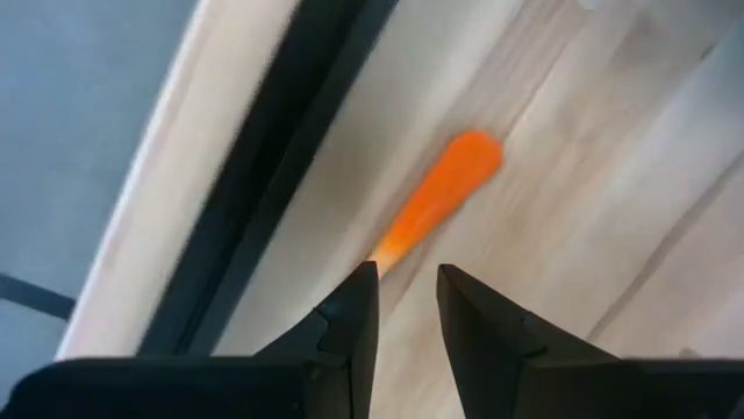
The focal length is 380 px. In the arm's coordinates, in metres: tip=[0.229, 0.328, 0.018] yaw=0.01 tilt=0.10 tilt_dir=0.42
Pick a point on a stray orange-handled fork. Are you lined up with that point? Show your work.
Stray orange-handled fork: at (440, 191)
Where the gripper would land: (400, 253)
Offset right in the picture ≈ 0.012 m
Offset up in the picture ≈ 0.022 m
Picture right, in the arm's axes = (cos(yaw), sin(yaw)) = (cos(0.01), sin(0.01)) = (1.000, 0.010)
Picture up, in the arm's axes = (-sin(yaw), cos(yaw)) = (-0.010, 1.000)
Move = offset right × picture right + offset up × picture up = 0.012 × (1.000, 0.010) + 0.022 × (-0.010, 1.000) = (0.012, 0.022) m
New position = tip + move = (0.229, 0.328) + (0.012, 0.022) = (0.241, 0.350) m
Distance to move = √(0.012² + 0.022²) = 0.025 m
Lined up (within 0.02 m)? 0.025 ≥ 0.02, so no
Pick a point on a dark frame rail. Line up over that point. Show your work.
Dark frame rail: at (273, 175)
Where the gripper would land: (400, 253)
Offset right in the picture ≈ -0.038 m
Offset up in the picture ≈ 0.030 m
Picture right, in the arm's axes = (cos(yaw), sin(yaw)) = (cos(0.01), sin(0.01)) = (1.000, 0.010)
Picture up, in the arm's axes = (-sin(yaw), cos(yaw)) = (-0.010, 1.000)
Move = offset right × picture right + offset up × picture up = -0.038 × (1.000, 0.010) + 0.030 × (-0.010, 1.000) = (-0.038, 0.030) m
New position = tip + move = (0.229, 0.328) + (-0.038, 0.030) = (0.191, 0.358) m
Distance to move = √((-0.038)² + 0.030²) = 0.048 m
Lined up before moving (within 0.02 m)? 0.048 ≥ 0.02, so no
